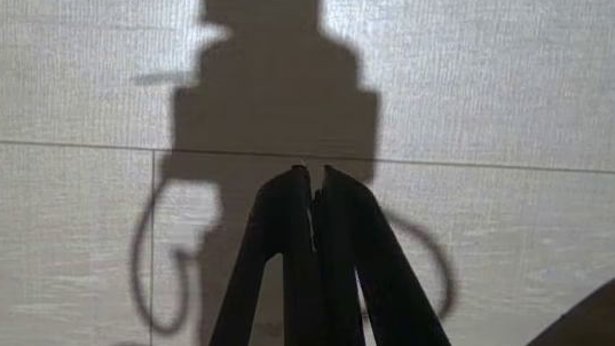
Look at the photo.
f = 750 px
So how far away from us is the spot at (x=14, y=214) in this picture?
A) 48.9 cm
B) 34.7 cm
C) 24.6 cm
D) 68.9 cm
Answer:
A
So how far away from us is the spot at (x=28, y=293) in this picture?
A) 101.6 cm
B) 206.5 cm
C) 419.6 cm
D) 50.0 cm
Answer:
D
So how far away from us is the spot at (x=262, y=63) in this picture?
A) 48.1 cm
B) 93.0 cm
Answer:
A
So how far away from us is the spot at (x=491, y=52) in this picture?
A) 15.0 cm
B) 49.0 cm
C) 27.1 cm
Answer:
B
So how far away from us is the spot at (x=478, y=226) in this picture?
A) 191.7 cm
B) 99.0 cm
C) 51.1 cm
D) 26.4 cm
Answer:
C
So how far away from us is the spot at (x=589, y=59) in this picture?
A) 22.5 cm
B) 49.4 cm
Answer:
B
